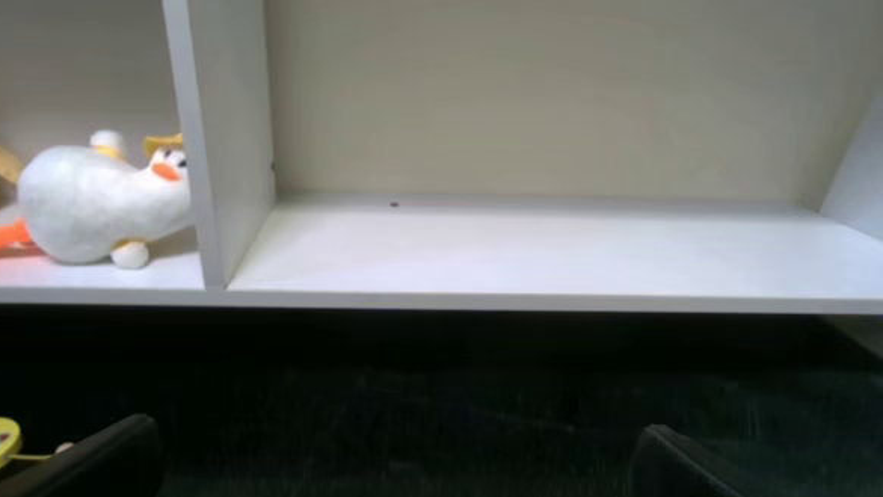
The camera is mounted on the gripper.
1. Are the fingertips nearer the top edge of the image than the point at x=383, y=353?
no
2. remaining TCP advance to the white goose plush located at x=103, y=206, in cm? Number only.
22.8
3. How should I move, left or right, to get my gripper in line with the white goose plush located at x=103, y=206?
left
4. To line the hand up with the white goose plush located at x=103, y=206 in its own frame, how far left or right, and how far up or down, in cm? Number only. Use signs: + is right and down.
(-19.7, 3.8)
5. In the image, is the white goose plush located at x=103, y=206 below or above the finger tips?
above
